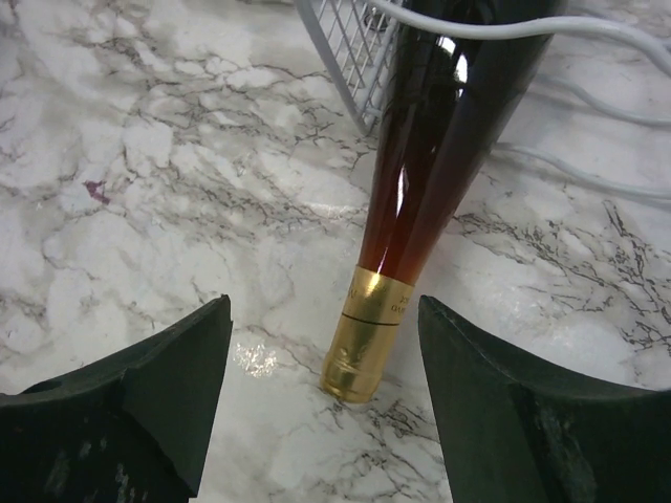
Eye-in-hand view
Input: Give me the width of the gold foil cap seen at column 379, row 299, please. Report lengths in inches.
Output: ~1.1 inches
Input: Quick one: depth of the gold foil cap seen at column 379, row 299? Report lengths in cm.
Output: ~18.9 centimeters
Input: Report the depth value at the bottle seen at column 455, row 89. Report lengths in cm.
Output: ~17.7 centimeters
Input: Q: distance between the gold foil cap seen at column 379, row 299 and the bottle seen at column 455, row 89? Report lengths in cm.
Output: ~9.8 centimeters
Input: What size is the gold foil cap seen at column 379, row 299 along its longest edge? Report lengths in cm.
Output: ~6.0 centimeters
